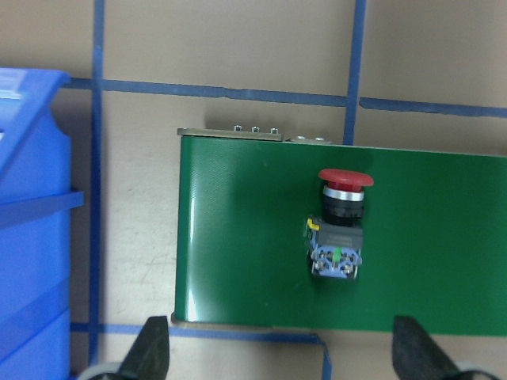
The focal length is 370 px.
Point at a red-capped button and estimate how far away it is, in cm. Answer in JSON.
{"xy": [341, 180], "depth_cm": 27.5}
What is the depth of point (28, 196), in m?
0.273
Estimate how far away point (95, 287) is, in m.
0.367
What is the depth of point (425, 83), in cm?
35.1
